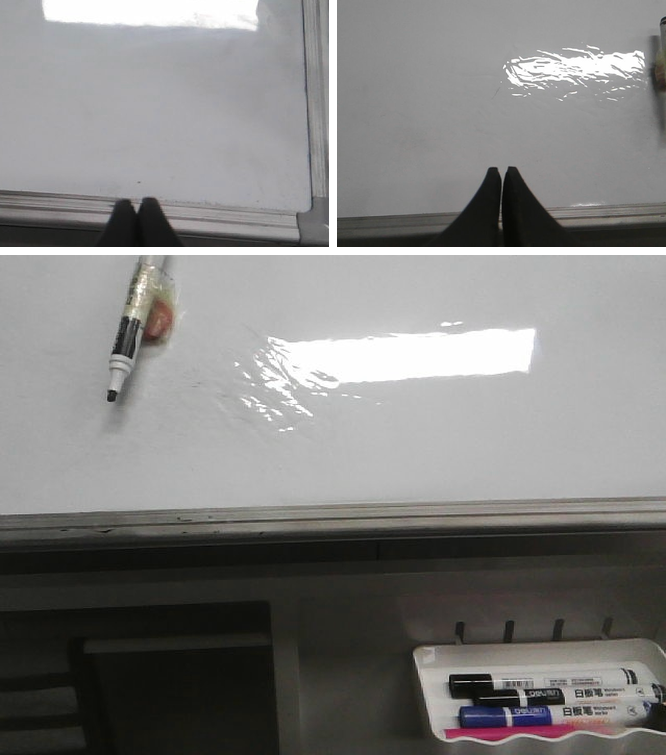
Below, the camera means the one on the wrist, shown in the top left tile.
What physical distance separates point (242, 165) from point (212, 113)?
4.2 cm

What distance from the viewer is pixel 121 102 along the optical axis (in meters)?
0.28

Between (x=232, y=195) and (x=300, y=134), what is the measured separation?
0.218 ft

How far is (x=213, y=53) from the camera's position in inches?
11.88

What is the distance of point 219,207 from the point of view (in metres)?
0.28

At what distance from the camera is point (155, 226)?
9.4 cm

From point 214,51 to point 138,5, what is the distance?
0.220 ft

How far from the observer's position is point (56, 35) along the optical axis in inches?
11.41

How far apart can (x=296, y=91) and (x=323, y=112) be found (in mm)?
24

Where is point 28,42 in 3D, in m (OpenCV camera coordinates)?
(-0.099, -0.059, 0.286)

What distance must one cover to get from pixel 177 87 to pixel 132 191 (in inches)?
3.18

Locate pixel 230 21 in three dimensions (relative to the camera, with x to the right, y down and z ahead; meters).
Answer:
(0.050, -0.077, 0.309)

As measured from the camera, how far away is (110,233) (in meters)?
0.09

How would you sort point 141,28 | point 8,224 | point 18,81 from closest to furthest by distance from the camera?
point 8,224 → point 18,81 → point 141,28

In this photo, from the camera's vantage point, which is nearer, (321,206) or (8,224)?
(8,224)

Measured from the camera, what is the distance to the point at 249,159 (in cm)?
28.7

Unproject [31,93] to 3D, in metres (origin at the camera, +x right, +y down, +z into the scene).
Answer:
(-0.094, -0.021, 0.278)

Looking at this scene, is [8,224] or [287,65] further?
[287,65]

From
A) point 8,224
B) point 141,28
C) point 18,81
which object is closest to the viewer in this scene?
point 8,224

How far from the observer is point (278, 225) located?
0.911 ft

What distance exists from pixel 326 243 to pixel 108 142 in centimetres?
16.1

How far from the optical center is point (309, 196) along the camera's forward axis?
28.7 cm

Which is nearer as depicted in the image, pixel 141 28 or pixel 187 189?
pixel 187 189
